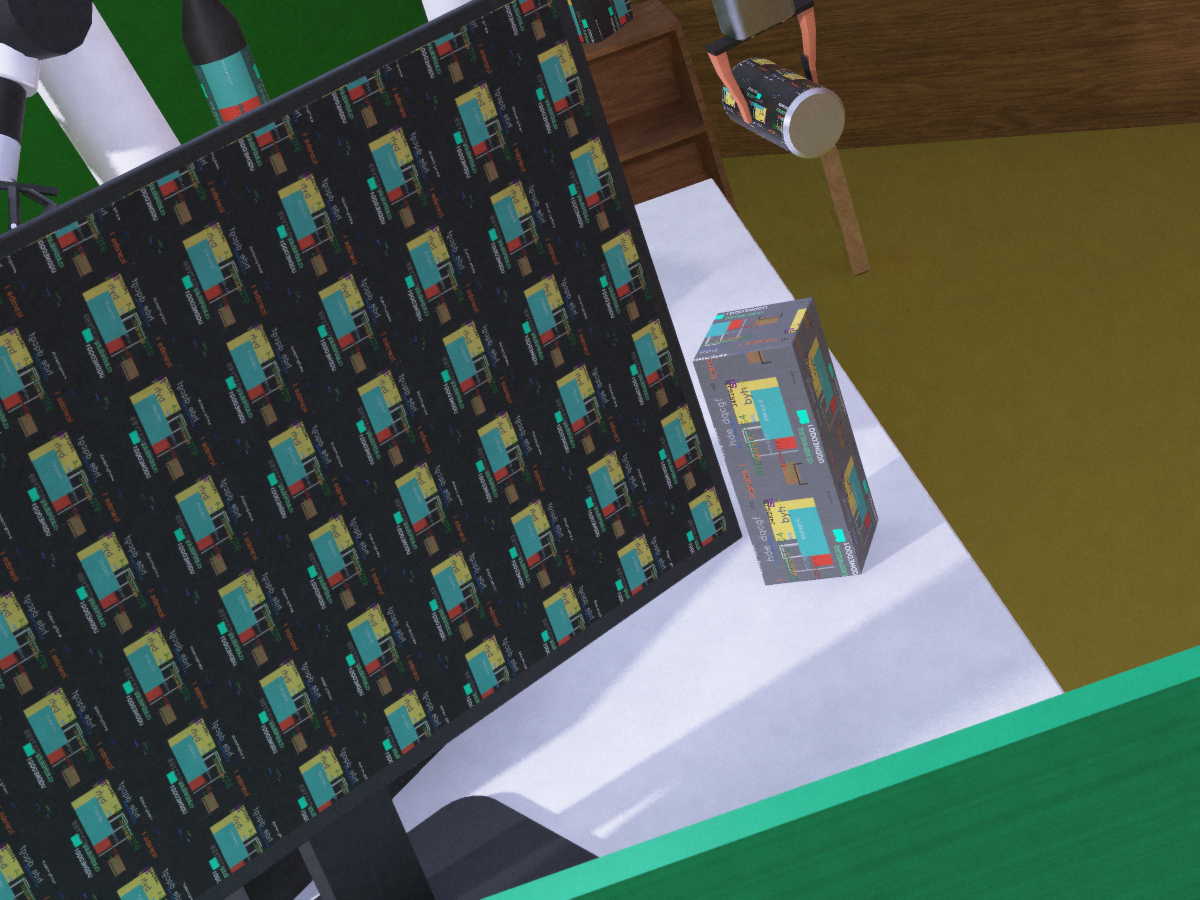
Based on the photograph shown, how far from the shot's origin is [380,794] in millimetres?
1211

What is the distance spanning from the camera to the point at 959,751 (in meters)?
0.83

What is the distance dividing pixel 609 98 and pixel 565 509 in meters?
1.78

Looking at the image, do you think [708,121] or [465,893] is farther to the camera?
[708,121]

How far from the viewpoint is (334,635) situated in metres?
1.16

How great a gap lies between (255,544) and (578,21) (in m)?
1.78

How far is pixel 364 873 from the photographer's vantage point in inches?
47.79

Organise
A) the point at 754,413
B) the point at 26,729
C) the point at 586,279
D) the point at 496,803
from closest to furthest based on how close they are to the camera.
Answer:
1. the point at 26,729
2. the point at 586,279
3. the point at 496,803
4. the point at 754,413

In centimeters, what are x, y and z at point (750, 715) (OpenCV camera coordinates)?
(9.6, 16.9, 133.6)

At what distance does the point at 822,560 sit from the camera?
1.45m

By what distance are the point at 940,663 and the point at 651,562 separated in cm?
19.7

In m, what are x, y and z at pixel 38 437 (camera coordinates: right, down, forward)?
(-0.279, -0.006, 1.040)

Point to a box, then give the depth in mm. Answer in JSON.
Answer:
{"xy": [787, 441], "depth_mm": 1409}

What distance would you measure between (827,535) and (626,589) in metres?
0.21

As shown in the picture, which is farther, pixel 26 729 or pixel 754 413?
pixel 754 413

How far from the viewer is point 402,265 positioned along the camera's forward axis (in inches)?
45.13

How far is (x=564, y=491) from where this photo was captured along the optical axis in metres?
1.24

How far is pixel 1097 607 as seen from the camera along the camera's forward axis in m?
2.58
